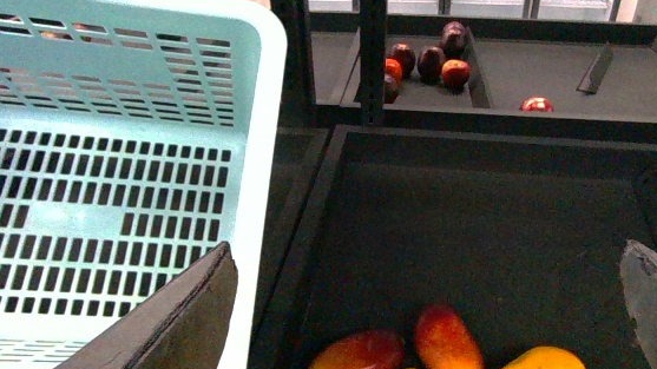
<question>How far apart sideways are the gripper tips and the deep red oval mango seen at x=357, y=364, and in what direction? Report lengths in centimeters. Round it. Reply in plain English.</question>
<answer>3 cm to the left.</answer>
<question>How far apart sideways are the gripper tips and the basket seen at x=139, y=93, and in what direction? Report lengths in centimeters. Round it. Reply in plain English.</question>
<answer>23 cm to the left.</answer>
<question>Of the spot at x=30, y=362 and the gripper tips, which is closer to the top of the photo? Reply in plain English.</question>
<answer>The gripper tips are closer to the top edge than the spot at x=30, y=362.</answer>
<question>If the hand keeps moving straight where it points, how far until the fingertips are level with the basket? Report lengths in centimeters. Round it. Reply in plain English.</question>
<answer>31 cm from the fingertips.</answer>
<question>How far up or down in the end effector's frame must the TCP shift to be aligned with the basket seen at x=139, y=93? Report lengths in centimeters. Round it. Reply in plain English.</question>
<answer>Move the gripper 10 cm down.</answer>
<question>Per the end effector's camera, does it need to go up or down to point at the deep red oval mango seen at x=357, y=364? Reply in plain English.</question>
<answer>I'd say down.</answer>
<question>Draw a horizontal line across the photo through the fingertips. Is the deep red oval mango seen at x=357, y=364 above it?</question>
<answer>No.</answer>
